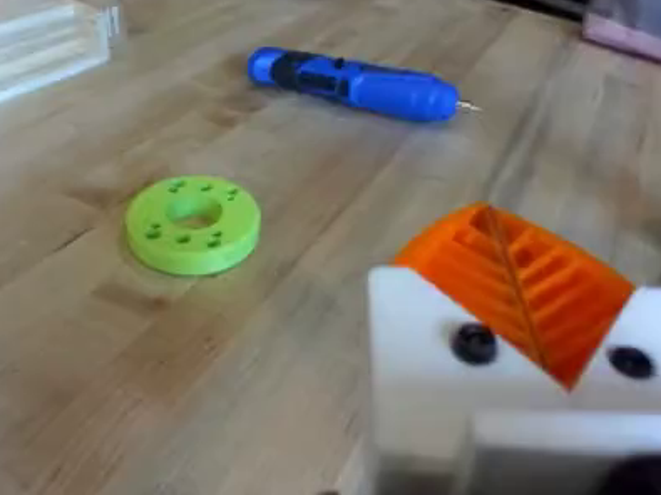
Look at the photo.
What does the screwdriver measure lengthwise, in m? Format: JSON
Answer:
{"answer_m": 0.206}
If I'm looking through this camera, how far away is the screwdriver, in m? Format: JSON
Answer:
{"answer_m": 0.569}
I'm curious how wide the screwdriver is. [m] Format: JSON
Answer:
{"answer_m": 0.043}
